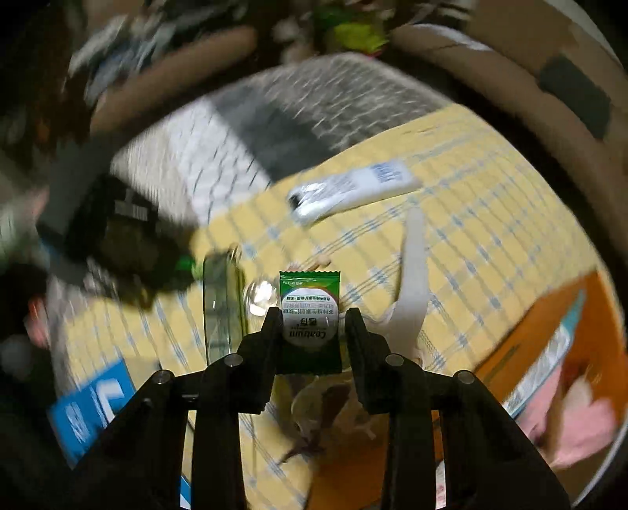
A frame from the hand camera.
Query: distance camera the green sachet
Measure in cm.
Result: approximately 11.7 cm
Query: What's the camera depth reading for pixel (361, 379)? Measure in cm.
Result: approximately 7.5 cm
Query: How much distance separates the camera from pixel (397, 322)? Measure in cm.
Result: approximately 19.5 cm
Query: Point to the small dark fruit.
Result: not found
